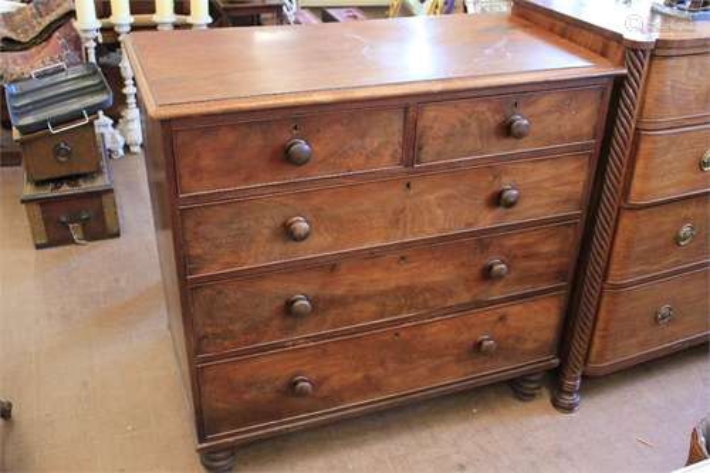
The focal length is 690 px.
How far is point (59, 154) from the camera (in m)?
2.275
